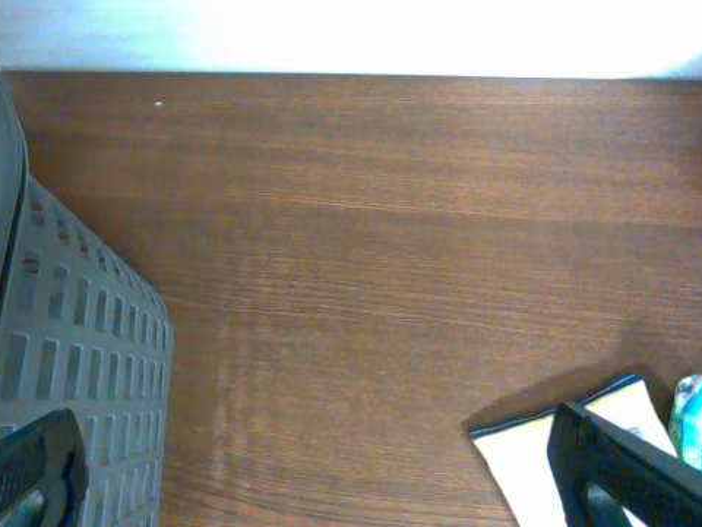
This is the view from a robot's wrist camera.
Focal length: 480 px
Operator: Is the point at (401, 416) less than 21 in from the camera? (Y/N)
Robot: Y.
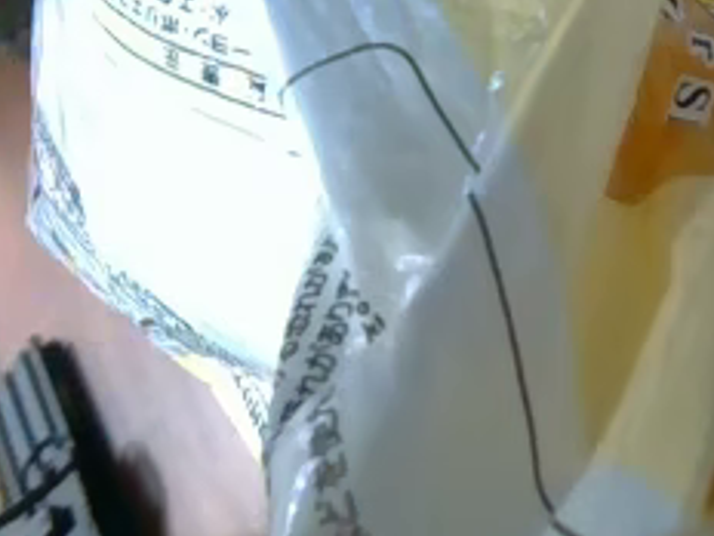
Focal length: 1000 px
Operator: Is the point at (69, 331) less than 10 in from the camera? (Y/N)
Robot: N.
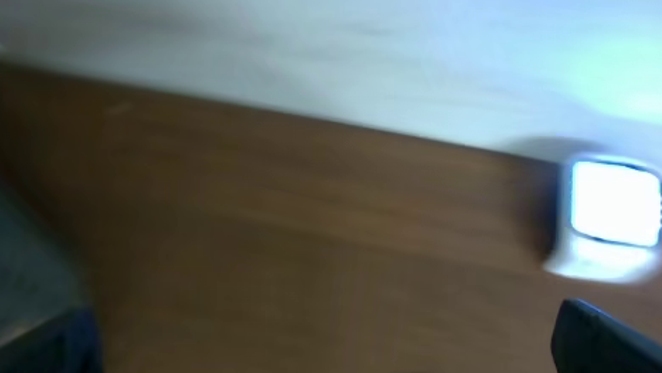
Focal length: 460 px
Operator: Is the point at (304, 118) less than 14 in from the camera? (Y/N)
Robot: N.
